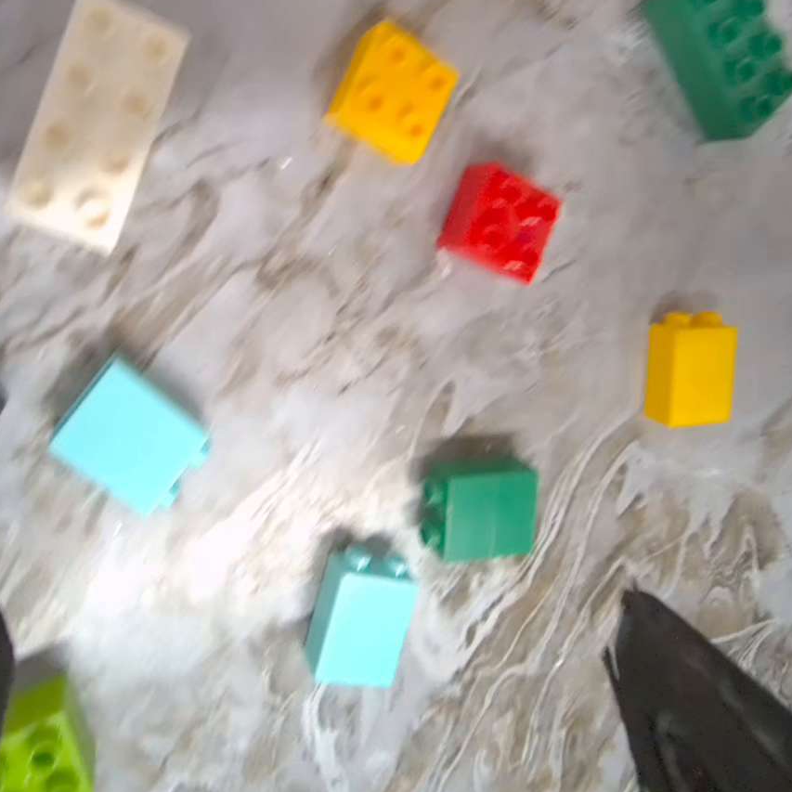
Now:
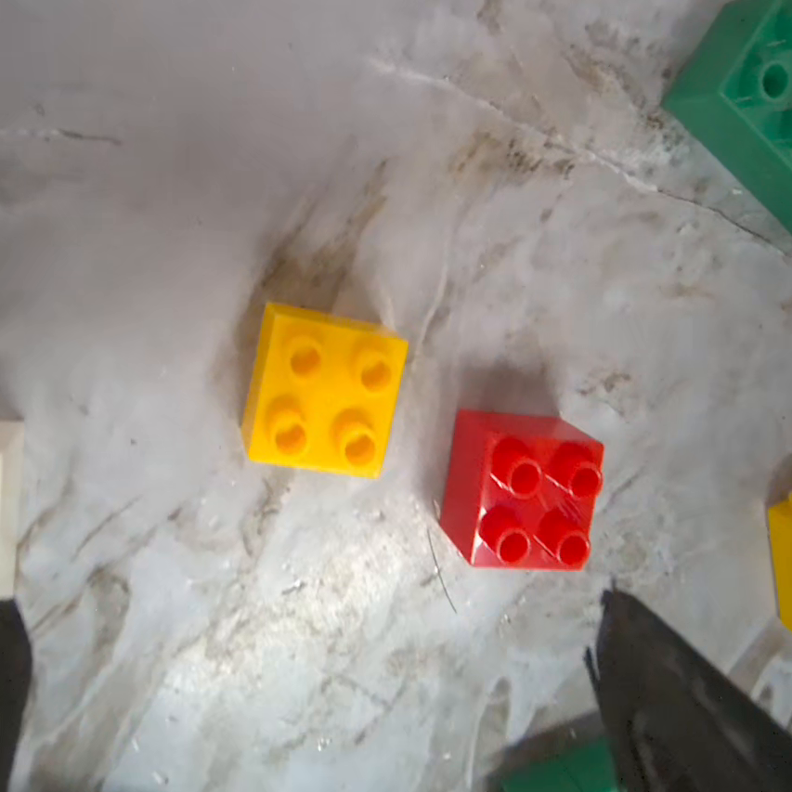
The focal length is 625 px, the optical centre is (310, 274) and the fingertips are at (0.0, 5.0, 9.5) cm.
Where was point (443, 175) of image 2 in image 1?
out of view
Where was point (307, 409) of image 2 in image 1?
[387, 89]
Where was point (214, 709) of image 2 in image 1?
[250, 325]
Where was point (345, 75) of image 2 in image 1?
out of view
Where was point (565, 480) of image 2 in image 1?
[532, 221]
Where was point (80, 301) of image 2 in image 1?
out of view
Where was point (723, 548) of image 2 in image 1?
[616, 342]
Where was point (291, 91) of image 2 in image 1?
out of view
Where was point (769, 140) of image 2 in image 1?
[699, 38]
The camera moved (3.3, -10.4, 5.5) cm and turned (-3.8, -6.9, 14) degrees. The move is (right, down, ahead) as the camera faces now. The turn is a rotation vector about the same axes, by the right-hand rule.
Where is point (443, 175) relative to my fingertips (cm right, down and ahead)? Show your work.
Same point in image 1: out of view, so can't triangulate
Depth by eye: about 16.0 cm
Right of the camera = (x - centre x) * depth / focal length = (443 - 310) * 16.0 / 625 = 3.4 cm
Down from the camera = (y - centre y) * depth / focal length = (175 - 274) * 16.0 / 625 = -2.5 cm
Offset = (right, down, depth) - fingertips = (3.4, -2.5, 16.0) - (0.0, 5.0, 9.5) = (3.4, -7.5, 6.5) cm
Between the fingers? no
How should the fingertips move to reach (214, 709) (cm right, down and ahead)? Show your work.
Same point in image 1: (250, 325)
Lens distortion: small
Without the rotation = (250, 325) rotated by (3.8, 6.9, -14) degrees = (334, 287)
Parallax in y = 287 - 709 = -422 px
Pixels from centre = 287 - 274 = 13 px
Depth = (focal length * move down - pixels from centre * move ahead) / parallax = (625 * (-10.4) - 13 * 5.5) / (-422) = (-6500 - 71.5) / (-422) = -6571.5 / (-422) = 15.6 cm
Right of the camera: about -2.4 cm
Down from the camera: about 10.2 cm
Offset = (right, down, depth) - fingertips = (-2.4, 10.2, 15.6) - (0.0, 5.0, 9.5) = (-2.4, 5.2, 6.1) cm
Between the fingers? no
